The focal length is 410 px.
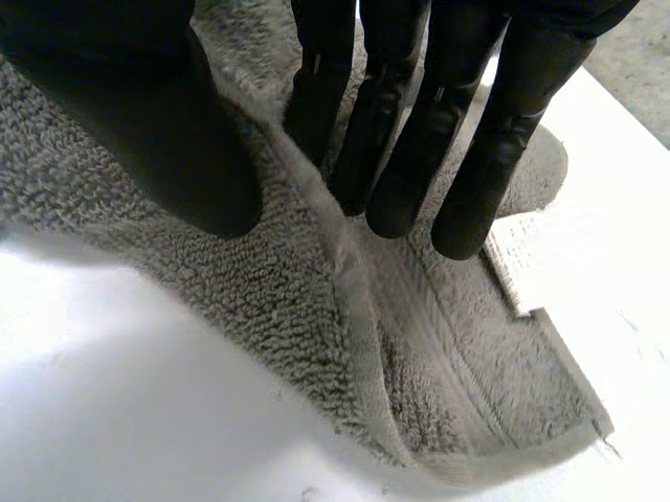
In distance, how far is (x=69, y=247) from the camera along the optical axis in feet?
0.389

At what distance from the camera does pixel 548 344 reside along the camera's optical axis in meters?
0.186

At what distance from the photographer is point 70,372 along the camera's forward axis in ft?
0.338

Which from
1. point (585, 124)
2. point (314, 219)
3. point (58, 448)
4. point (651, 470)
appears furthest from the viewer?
point (585, 124)

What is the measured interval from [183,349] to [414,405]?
7.5cm

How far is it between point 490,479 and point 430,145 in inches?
4.43

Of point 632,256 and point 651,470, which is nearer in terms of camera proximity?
point 651,470

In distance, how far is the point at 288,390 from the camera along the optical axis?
125mm

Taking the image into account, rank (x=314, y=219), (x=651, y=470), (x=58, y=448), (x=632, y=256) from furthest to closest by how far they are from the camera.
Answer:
(x=632, y=256) → (x=651, y=470) → (x=314, y=219) → (x=58, y=448)

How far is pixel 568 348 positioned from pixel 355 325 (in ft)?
0.403

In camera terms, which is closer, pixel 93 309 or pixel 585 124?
pixel 93 309

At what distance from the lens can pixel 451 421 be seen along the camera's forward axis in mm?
139

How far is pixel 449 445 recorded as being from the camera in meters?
0.134

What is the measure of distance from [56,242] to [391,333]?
0.368 feet

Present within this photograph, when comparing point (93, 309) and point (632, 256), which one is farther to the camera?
point (632, 256)

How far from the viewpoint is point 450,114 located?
12.3cm

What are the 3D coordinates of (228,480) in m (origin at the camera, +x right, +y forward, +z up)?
(-0.026, 0.105, -0.060)

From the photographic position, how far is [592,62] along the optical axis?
0.542 meters

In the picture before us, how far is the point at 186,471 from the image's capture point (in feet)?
0.336

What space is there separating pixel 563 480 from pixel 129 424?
0.494ft

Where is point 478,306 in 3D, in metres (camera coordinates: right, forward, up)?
(0.065, 0.181, -0.026)

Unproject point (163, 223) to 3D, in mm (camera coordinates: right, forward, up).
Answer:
(-51, 125, 7)

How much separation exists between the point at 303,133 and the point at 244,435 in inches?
3.78
